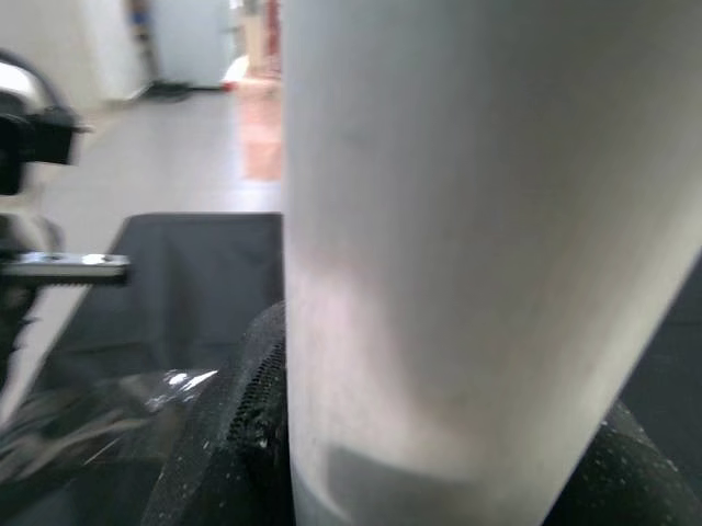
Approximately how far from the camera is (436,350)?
0.052 m

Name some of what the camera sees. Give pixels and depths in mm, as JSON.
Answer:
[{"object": "leg", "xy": [482, 219], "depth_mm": 45}]

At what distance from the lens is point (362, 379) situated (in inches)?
2.19

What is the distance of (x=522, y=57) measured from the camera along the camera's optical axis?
3.8cm

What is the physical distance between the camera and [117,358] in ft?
0.931

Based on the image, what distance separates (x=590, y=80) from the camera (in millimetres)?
38

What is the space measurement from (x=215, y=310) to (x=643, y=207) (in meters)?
0.311

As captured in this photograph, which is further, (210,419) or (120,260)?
(120,260)

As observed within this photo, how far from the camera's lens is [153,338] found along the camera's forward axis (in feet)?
0.986

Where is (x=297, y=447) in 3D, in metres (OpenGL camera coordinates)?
(-0.007, -0.026, -0.060)

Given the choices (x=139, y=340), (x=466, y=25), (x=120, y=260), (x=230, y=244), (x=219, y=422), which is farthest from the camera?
(x=230, y=244)

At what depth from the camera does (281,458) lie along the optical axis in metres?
0.061

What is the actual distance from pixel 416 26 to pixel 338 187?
1.8 centimetres

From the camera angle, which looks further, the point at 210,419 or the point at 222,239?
the point at 222,239

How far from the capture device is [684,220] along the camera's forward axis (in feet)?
0.147

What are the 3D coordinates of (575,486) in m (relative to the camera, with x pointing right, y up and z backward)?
(0.031, -0.031, -0.061)

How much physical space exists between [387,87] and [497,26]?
0.034 feet

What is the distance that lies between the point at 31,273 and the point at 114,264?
0.032 metres
